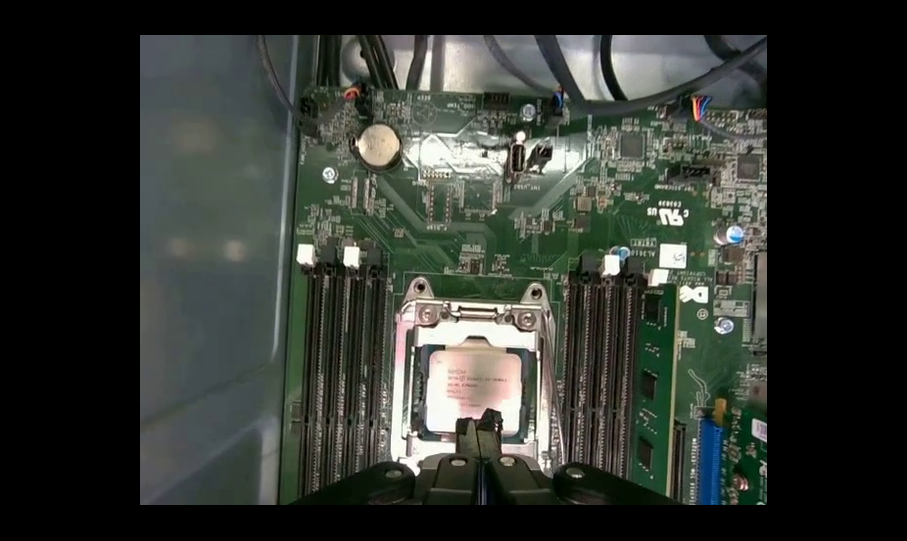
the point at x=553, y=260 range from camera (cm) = 19
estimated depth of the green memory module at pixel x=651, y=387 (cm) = 17
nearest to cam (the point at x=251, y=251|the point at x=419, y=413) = point at x=251, y=251
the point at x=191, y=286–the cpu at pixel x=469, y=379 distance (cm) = 12
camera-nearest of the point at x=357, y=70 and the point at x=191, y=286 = point at x=191, y=286
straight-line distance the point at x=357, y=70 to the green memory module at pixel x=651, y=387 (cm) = 22
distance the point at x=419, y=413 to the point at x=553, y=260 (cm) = 10
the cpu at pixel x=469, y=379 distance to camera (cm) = 18
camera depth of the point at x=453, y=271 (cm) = 19
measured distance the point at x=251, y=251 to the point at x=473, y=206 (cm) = 10
